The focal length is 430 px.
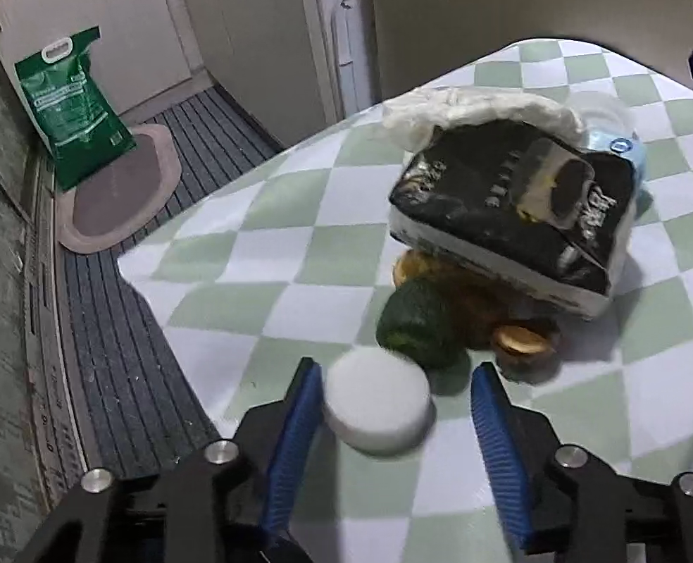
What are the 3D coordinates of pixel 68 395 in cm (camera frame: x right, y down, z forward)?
(-48.3, 19.8, 61.5)

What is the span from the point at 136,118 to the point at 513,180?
4.593ft

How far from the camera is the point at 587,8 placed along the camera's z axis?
22.5cm

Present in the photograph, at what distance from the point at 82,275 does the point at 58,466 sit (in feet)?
1.586

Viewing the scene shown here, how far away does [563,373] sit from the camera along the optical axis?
11.7 cm

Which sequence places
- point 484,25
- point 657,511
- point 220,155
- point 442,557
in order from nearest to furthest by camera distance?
point 657,511 < point 442,557 < point 484,25 < point 220,155

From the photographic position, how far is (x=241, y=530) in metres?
0.064

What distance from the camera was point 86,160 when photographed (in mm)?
1050

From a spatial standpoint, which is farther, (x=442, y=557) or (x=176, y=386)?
(x=176, y=386)

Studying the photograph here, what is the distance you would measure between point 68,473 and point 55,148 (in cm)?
93.0

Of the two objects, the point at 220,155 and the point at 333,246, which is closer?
the point at 333,246

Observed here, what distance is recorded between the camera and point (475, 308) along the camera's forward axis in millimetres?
130

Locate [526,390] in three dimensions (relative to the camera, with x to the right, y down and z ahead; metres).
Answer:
(0.053, 0.033, 0.118)

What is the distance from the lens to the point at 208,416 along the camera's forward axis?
121 millimetres

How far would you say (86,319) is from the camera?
76.3cm

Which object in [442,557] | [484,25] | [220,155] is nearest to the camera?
[442,557]

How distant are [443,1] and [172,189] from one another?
80.1 centimetres

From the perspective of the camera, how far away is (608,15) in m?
0.213

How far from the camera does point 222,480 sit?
0.240 ft

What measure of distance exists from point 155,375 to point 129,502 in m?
0.673

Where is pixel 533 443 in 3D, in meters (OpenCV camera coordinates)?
(0.039, 0.035, 0.081)

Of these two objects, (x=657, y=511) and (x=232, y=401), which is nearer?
(x=657, y=511)

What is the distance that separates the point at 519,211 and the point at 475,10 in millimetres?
316
